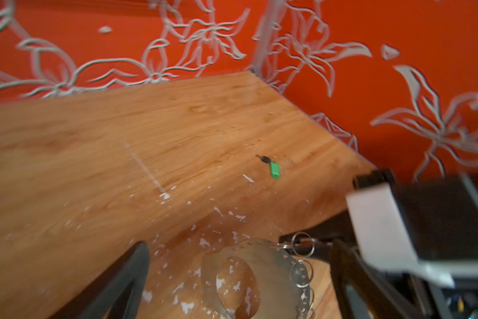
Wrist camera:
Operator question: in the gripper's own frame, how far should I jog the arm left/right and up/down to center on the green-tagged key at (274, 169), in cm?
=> 9.1 right, then 17.7 down
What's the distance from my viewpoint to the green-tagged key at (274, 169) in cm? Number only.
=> 46.5
